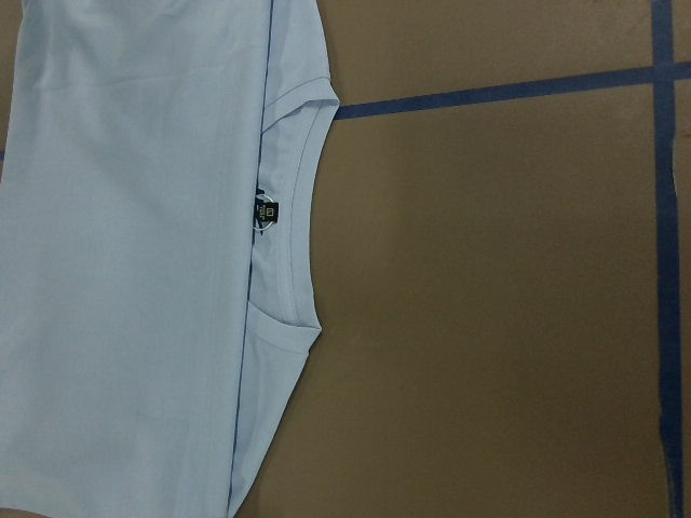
**Question:** Please tell me the depth of the spot at pixel column 135, row 62 as seen from the camera. (in meters)
**Answer:** about 0.447 m

**Question:** Is the spot at pixel column 10, row 95 farther from the camera than the spot at pixel column 325, row 376, or is it the other way around?
**Answer:** the spot at pixel column 10, row 95

**Question:** In terms of depth, which comes first from the camera: the spot at pixel column 488, row 377 or the spot at pixel column 85, row 26?
**Answer:** the spot at pixel column 488, row 377

**Question:** Say the depth of the spot at pixel column 224, row 141. (in meters)
**Answer:** about 0.388 m

**Question:** Depth reading at the spot at pixel column 644, row 210? (in meters)
**Answer:** about 0.267 m

**Question:** how far is it the spot at pixel column 135, row 62 to the spot at pixel column 10, row 95
(in meters)
**Answer:** about 0.173 m

**Question:** what is distance between the spot at pixel column 325, row 376 and the spot at pixel column 85, row 26
(in meters)
**Answer:** about 0.421 m

